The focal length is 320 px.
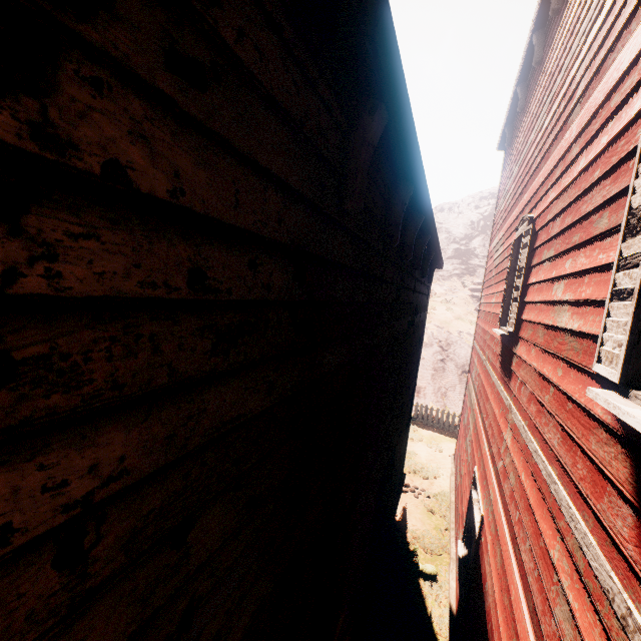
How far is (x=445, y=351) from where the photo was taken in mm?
20594

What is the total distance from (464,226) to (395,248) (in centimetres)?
4432

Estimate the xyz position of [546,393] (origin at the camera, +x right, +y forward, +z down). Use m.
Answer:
(1.86, 2.64, 0.60)

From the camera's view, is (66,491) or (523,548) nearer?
(66,491)

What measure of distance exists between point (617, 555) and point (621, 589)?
129 mm

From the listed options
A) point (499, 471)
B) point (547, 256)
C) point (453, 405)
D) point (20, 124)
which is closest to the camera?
point (20, 124)

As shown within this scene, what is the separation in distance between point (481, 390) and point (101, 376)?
7196 mm

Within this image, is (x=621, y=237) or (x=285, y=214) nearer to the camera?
(x=285, y=214)

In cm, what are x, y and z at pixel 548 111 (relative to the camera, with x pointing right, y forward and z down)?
(306, 431, -281)

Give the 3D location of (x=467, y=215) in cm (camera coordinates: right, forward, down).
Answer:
(1996, 4359, -1424)

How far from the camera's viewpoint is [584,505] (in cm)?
175

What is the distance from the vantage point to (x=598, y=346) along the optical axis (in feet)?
5.73

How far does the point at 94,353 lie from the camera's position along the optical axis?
0.62 metres

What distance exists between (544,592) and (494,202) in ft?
167

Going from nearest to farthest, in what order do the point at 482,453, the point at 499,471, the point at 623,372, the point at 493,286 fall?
the point at 623,372
the point at 499,471
the point at 482,453
the point at 493,286

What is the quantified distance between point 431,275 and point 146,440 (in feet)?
25.2

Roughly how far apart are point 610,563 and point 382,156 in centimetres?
250

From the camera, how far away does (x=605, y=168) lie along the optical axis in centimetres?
215

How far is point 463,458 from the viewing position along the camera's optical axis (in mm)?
8023

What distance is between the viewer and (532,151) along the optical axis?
5035 mm

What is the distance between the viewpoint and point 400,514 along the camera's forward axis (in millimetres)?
9227

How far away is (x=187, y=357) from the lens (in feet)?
2.74

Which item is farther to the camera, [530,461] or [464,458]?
[464,458]
